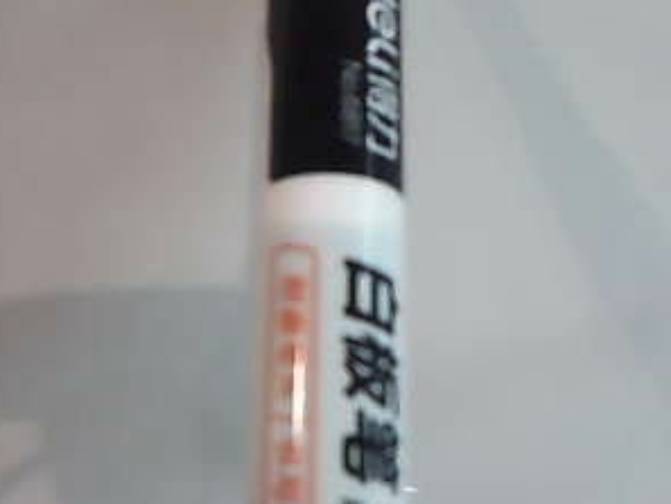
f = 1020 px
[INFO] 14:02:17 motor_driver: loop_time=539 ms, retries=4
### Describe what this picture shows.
A blurry close-up shows a white and black marker pen with Chinese lettering against a plain greyish background.

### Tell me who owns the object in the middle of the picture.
Can't tell from the photo

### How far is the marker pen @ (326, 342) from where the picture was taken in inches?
3.8

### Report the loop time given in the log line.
539 ms

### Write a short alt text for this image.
Close-up of a whiteboard marker

